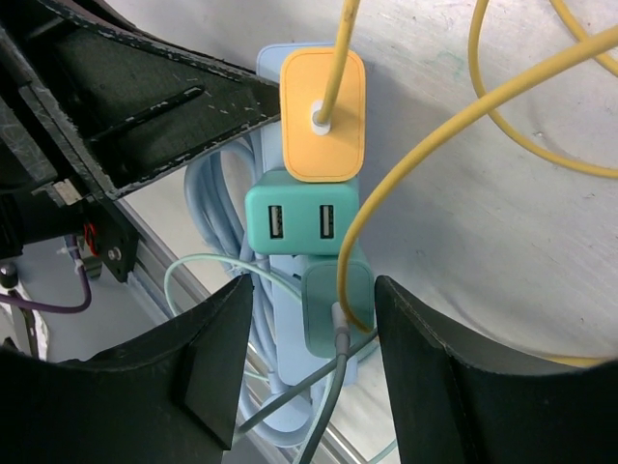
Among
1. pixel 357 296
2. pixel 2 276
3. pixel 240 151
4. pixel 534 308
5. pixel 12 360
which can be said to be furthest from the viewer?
pixel 2 276

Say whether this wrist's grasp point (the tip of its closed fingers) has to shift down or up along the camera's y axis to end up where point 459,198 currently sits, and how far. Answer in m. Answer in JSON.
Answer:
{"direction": "up", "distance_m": 0.035}

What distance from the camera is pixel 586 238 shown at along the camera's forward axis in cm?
14.4

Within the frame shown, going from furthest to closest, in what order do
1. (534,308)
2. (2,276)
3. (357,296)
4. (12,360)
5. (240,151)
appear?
(2,276) → (240,151) → (534,308) → (357,296) → (12,360)

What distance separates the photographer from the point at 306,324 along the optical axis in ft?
0.473

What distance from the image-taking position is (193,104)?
0.154 metres

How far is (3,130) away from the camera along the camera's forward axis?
13.7cm

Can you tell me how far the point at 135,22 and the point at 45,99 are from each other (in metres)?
0.181

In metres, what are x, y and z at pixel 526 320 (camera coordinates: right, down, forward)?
(0.092, 0.036, 0.165)

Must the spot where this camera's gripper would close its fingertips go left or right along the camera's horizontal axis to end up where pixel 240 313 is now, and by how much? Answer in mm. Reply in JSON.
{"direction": "left", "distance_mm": 23}

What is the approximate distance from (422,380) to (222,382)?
0.173 ft

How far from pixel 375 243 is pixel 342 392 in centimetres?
10.9

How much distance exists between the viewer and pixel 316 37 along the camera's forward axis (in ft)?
0.624

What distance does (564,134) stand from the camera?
13.9 cm

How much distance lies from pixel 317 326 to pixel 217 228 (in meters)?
0.106

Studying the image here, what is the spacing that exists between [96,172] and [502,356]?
0.150 m

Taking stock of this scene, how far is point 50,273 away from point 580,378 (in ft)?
2.147

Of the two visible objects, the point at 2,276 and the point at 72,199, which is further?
the point at 2,276

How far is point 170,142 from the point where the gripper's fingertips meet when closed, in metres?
0.083

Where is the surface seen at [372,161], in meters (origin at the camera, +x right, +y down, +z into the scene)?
(0.028, -0.038, 0.190)

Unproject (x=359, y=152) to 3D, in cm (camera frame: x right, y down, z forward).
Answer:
(1.4, -2.9, 12.7)

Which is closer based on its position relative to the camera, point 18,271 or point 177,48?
point 177,48

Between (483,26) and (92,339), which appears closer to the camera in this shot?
(483,26)

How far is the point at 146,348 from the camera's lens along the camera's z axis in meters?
0.077

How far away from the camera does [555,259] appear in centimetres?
15.2

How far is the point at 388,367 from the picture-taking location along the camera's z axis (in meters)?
0.120

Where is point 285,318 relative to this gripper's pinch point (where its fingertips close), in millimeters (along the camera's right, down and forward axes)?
(-15, 23, 46)
